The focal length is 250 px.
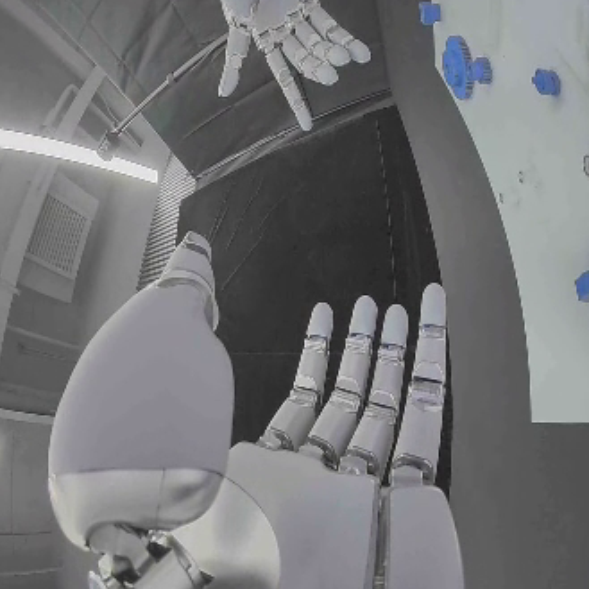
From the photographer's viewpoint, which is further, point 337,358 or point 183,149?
point 183,149

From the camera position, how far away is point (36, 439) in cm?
101.6

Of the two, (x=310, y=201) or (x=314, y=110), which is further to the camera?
(x=314, y=110)

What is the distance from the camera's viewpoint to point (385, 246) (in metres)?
0.820

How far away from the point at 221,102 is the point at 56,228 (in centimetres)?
168.0

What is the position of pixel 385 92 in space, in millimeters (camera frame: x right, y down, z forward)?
(491, -806, 1059)

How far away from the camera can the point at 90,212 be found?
66.03 inches

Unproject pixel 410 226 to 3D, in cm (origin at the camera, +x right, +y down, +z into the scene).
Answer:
(39.8, -18.4, 78.3)

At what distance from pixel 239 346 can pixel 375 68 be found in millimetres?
1262

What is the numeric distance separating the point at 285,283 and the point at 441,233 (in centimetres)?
64.6

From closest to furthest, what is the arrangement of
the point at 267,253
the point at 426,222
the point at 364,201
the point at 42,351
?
the point at 426,222, the point at 364,201, the point at 267,253, the point at 42,351

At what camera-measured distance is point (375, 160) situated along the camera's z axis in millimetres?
894

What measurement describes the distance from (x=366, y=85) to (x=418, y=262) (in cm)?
82.5

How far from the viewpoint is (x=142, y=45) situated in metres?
0.791

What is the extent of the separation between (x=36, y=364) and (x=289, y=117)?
2452 mm

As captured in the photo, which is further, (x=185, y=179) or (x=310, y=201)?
(x=185, y=179)

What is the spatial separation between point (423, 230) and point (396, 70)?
399 mm

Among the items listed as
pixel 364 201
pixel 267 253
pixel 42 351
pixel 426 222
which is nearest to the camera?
pixel 426 222

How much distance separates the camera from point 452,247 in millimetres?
394

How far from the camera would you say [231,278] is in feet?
3.770

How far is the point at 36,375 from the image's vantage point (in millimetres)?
1227

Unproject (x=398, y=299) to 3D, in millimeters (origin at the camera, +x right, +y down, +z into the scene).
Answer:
(336, 11, 762)

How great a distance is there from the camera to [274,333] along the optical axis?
3.202ft
